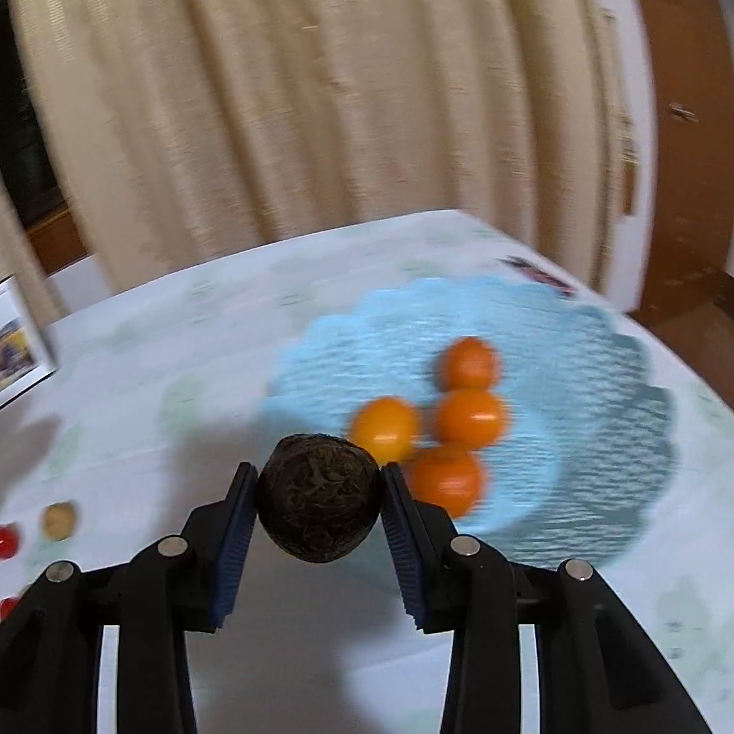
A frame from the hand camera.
farther from camera: the light blue lattice basket or the brown kiwi-like fruit at pixel [321, 485]?

light blue lattice basket

Can you estimate how wide the brown kiwi-like fruit at pixel [321, 485] actually is, in centimeters? Just the number.

3.7

How far is the brown kiwi-like fruit at pixel [321, 485] away from the light blue lattice basket at pixel [583, 460], in centimeters? Just the number.

16.0

